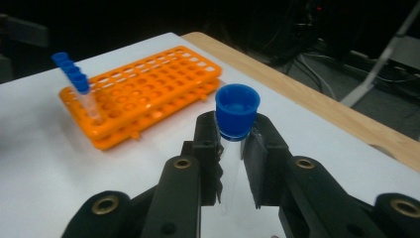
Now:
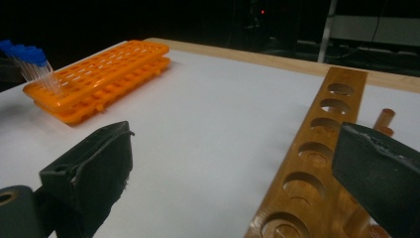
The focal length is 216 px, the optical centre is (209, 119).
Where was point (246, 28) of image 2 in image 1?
[296, 25]
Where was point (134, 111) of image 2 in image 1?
[171, 146]
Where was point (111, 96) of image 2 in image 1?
[149, 123]
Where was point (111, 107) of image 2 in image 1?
[146, 133]
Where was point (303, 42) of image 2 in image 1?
[354, 52]
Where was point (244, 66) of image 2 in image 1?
[302, 114]
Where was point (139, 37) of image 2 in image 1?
[182, 11]
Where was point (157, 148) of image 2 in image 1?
hidden
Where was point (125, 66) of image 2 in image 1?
[171, 90]
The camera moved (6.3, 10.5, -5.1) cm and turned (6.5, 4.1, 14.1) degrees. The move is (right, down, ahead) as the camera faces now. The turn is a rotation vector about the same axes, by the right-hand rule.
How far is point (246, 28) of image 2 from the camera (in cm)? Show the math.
In image 1: (296, 25)
Lens distortion: small
With the camera's turn undone = (296, 25) rotated by (-6.5, -4.1, -14.1) degrees = (255, 39)
Disparity in y = 39 - 28 = 11 px
Pixels from centre = 39 - 119 = -80 px
Depth = (focal length · move down - pixels from centre · move ahead) / disparity = (216 · 10.5 - (-80) · (-5.1)) / 11 = (2268 - 408) / 11 = 1860 / 11 = 169.1 cm
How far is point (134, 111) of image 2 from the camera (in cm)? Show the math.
In image 1: (171, 146)
Lens distortion: small
With the camera's turn undone = (171, 146) rotated by (-6.5, -4.1, -14.1) degrees = (165, 182)
Disparity in y = 182 - 111 = 71 px
Pixels from centre = 182 - 119 = 63 px
Depth = (focal length · move down - pixels from centre · move ahead) / disparity = (216 · 10.5 - 63 · (-5.1)) / 71 = (2268 - (-321.3)) / 71 = 2589.3 / 71 = 36.5 cm
